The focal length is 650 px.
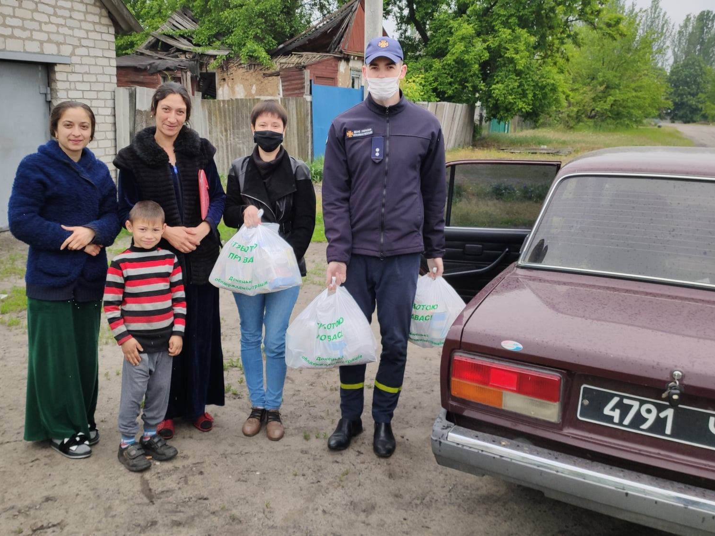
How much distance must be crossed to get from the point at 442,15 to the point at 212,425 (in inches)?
973

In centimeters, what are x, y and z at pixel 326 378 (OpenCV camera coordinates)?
(-23, 80, 468)

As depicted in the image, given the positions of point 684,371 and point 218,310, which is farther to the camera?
point 218,310

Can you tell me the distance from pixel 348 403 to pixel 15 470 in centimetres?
179

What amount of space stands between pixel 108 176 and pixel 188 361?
1.12 metres

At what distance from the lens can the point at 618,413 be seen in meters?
2.42

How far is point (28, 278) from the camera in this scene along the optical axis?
10.4 ft

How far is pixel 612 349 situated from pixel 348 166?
1.64m

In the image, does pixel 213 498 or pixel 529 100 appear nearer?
pixel 213 498

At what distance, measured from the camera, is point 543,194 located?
16.0 feet

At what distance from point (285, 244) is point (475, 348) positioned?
130cm

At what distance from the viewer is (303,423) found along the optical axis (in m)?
3.94

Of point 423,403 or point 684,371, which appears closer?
point 684,371

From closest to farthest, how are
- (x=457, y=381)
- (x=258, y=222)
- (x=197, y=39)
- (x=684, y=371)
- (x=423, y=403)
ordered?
(x=684, y=371)
(x=457, y=381)
(x=258, y=222)
(x=423, y=403)
(x=197, y=39)

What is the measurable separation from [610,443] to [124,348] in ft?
7.27

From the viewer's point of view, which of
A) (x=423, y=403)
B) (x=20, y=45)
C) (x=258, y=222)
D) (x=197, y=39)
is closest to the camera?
(x=258, y=222)

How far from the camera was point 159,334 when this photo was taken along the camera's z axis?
3.25 m

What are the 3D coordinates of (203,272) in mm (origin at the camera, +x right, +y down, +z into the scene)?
(-852, 24, 3532)

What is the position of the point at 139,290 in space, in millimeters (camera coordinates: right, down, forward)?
(-1086, 112, 3175)

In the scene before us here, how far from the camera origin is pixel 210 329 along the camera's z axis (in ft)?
12.1

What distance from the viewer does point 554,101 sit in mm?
25541

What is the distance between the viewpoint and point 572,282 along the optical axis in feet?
9.82

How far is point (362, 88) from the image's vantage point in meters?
19.0
